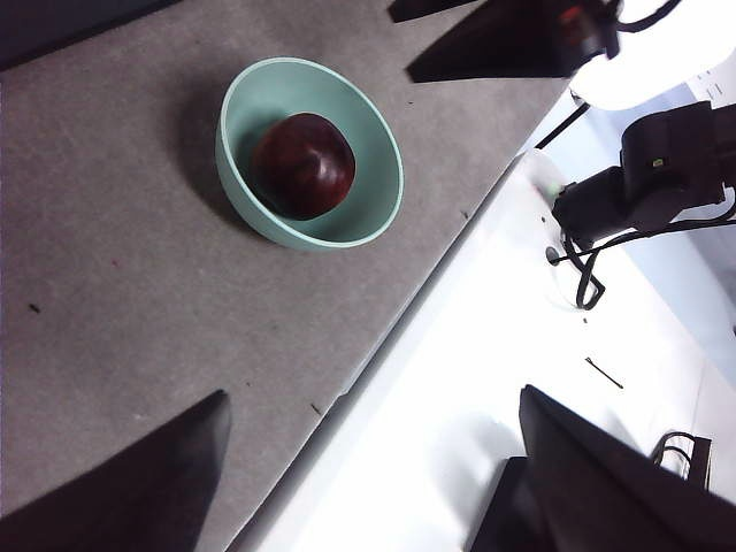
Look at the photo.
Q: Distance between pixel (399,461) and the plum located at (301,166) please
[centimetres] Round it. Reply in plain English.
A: As the crow flies, pixel (399,461) to the plum located at (301,166) is 20 centimetres.
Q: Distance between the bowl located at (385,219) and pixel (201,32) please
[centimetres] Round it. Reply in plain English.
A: As the crow flies, the bowl located at (385,219) to pixel (201,32) is 18 centimetres.
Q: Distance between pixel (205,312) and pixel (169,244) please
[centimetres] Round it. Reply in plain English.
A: As the crow flies, pixel (205,312) to pixel (169,244) is 4 centimetres.
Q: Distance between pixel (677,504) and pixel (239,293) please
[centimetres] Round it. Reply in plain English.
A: As the crow flies, pixel (677,504) to pixel (239,293) is 27 centimetres.
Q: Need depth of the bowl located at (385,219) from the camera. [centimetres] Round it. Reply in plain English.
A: Relative to the camera, the bowl located at (385,219) sits at a depth of 32 centimetres.
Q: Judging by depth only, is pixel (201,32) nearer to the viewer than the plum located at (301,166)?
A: No.
